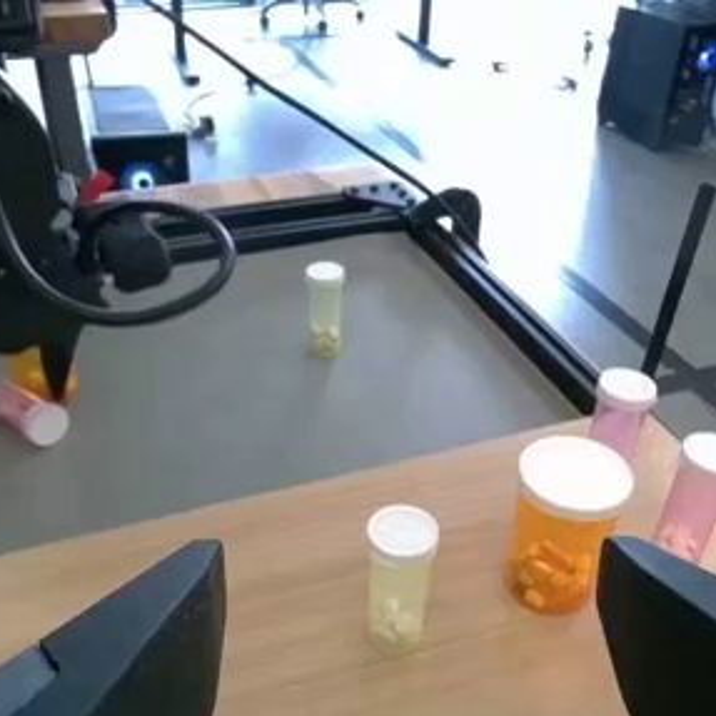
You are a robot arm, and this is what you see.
(1) If I put my fingers on the right side of the white cap located at 577,482, from the camera's view, are they between the white cap located at 577,482 and the small pink-bodied medicine bottle located at 712,465?
A) no
B) yes
Solution: B) yes
(2) Would light from a torch held at the small pink-bodied medicine bottle located at 712,465 have to travel left or right across the picture to reach the white cap located at 577,482?
A) left
B) right
Solution: A) left
